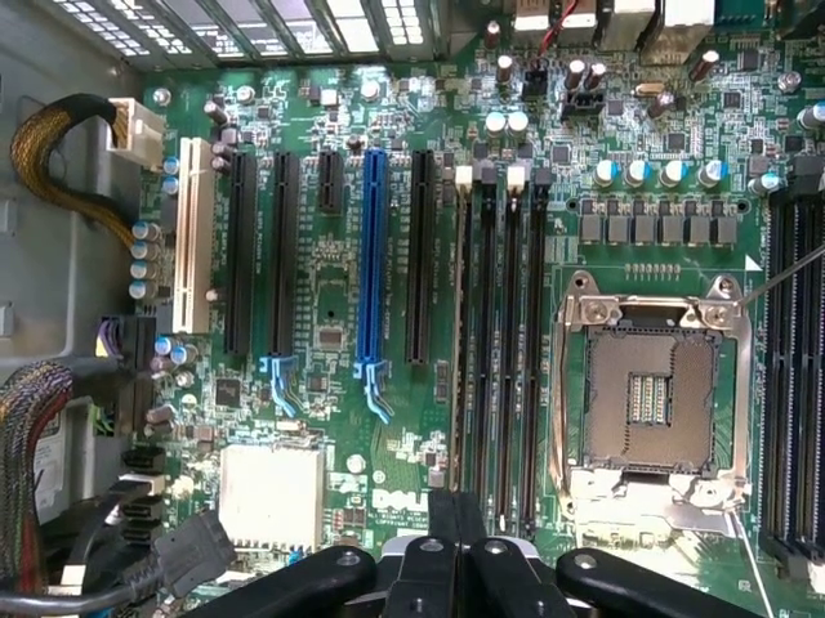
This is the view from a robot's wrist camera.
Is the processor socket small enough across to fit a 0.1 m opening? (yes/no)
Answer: yes
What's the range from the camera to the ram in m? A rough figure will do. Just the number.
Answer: 0.22
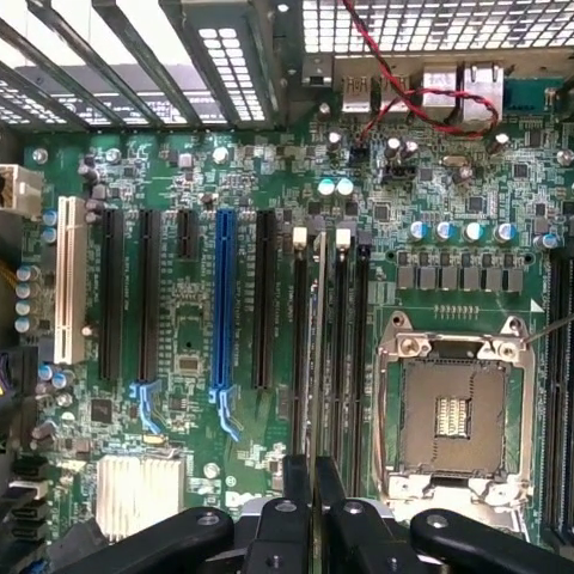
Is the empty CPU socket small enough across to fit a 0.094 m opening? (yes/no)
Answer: yes
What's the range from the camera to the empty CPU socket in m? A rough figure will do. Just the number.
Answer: 0.23
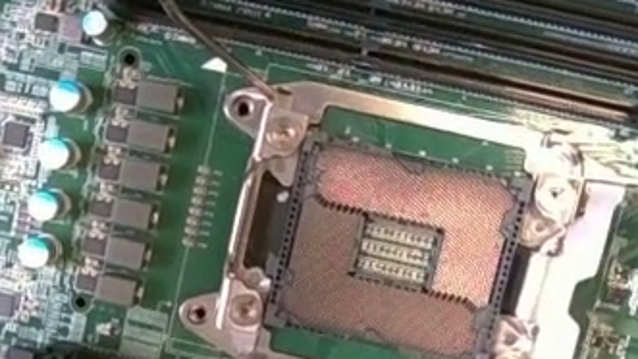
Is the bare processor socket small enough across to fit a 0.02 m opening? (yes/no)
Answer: no
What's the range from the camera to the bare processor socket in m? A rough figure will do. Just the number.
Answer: 0.20
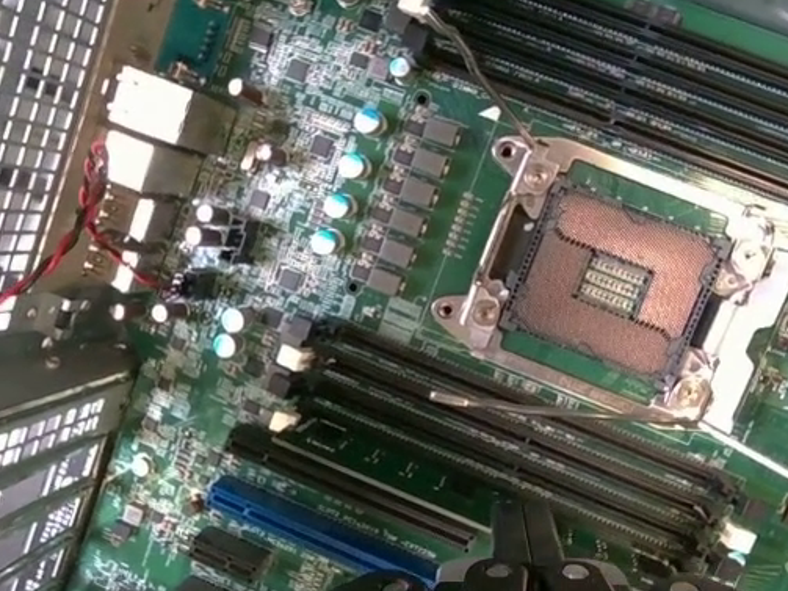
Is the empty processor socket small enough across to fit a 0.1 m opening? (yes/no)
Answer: yes
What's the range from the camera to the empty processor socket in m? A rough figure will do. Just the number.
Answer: 0.20
